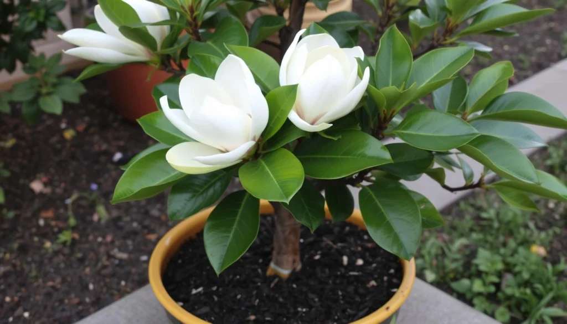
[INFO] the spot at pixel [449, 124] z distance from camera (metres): 0.815
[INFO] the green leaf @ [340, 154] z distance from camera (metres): 0.824
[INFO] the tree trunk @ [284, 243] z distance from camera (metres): 1.111
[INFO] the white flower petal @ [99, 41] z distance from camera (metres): 0.922
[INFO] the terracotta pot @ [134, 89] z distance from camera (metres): 1.986
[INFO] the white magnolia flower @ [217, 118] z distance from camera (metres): 0.782
